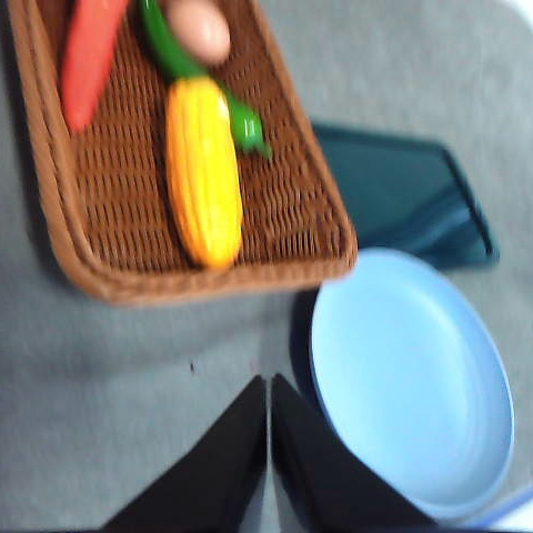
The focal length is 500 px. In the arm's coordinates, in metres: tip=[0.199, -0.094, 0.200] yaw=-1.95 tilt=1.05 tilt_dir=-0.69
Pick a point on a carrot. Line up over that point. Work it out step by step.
Carrot: pixel (86, 57)
Where the gripper would land: (100, 512)
Error right in the image ≈ -0.073 m
Error up in the image ≈ 0.255 m
Image right, in the arm's axes = (cos(yaw), sin(yaw)) = (cos(-1.95), sin(-1.95)) = (-0.370, -0.929)
Image up, in the arm's axes = (-sin(yaw), cos(yaw)) = (0.929, -0.370)
Move = error right × image right + error up × image up = -0.073 × (-0.370, -0.929) + 0.255 × (0.929, -0.370) = (0.264, -0.027) m
Target = tip + move = (0.199, -0.094) + (0.264, -0.027) = (0.463, -0.121) m
Distance to move = √(0.264² + (-0.027)²) = 0.265 m
Lined up already (within 0.02 m)? 0.265 ≥ 0.02, so no
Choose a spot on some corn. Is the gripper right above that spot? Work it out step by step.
Corn: pixel (203, 167)
Where the gripper would land: (100, 512)
Error right in the image ≈ 0.011 m
Error up in the image ≈ 0.188 m
Image right, in the arm's axes = (cos(yaw), sin(yaw)) = (cos(-1.95), sin(-1.95)) = (-0.370, -0.929)
Image up, in the arm's axes = (-sin(yaw), cos(yaw)) = (0.929, -0.370)
Move = error right × image right + error up × image up = 0.011 × (-0.370, -0.929) + 0.188 × (0.929, -0.370) = (0.171, -0.080) m
Target = tip + move = (0.199, -0.094) + (0.171, -0.080) = (0.370, -0.174) m
Distance to move = √(0.171² + (-0.080)²) = 0.189 m
Lined up (within 0.02 m)? 0.189 ≥ 0.02, so no
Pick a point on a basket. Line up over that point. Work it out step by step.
Basket: pixel (319, 238)
Where the gripper would land: (100, 512)
Error right in the image ≈ 0.106 m
Error up in the image ≈ 0.177 m
Image right, in the arm's axes = (cos(yaw), sin(yaw)) = (cos(-1.95), sin(-1.95)) = (-0.370, -0.929)
Image up, in the arm's axes = (-sin(yaw), cos(yaw)) = (0.929, -0.370)
Move = error right × image right + error up × image up = 0.106 × (-0.370, -0.929) + 0.177 × (0.929, -0.370) = (0.125, -0.164) m
Target = tip + move = (0.199, -0.094) + (0.125, -0.164) = (0.324, -0.258) m
Distance to move = √(0.125² + (-0.164)²) = 0.206 m
Lined up already (within 0.02 m)? 0.206 ≥ 0.02, so no
